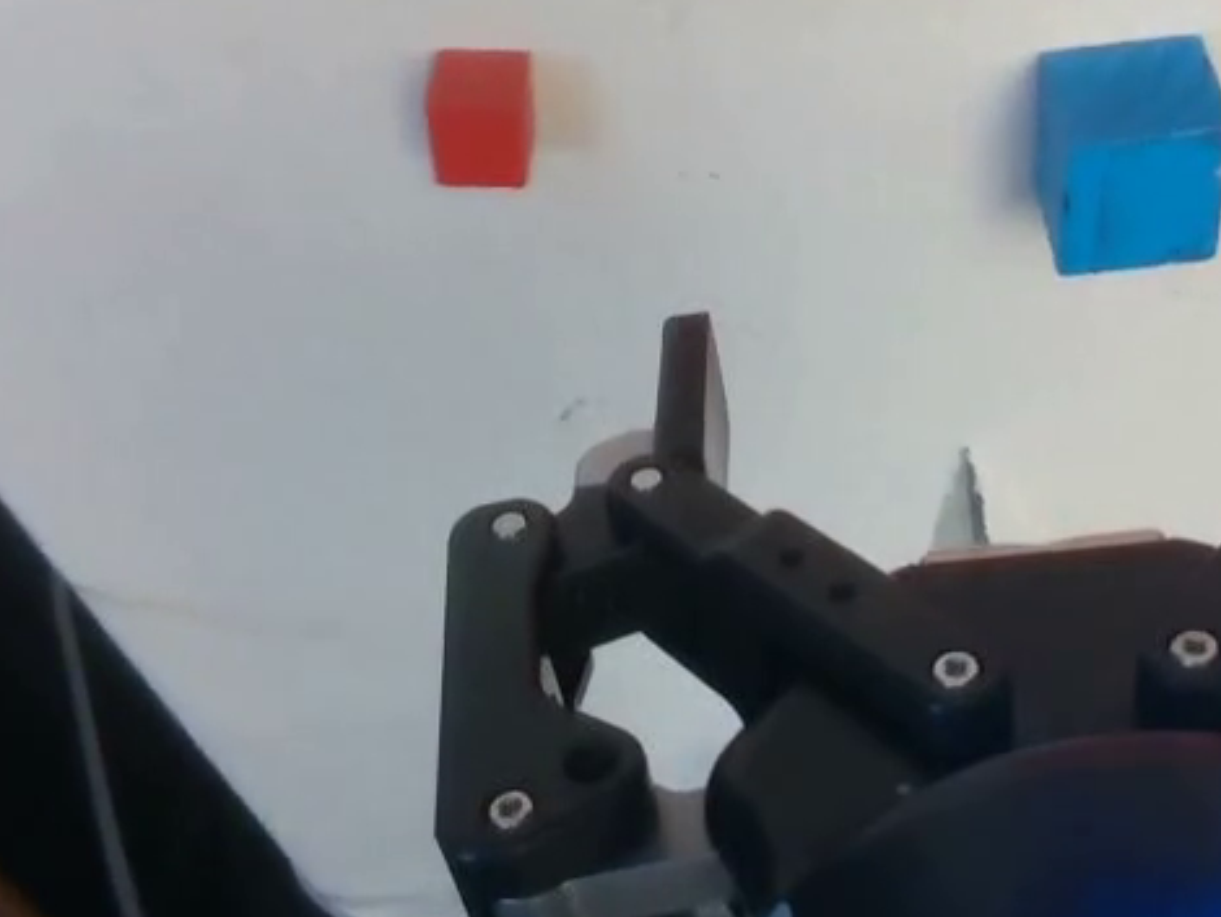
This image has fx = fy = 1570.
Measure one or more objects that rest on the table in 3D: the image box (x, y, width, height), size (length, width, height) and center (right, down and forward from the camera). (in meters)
1. red cube: [426, 49, 109, 138]; [0.030, 0.028, 0.030]; [-0.036, -0.105, 0.489] m

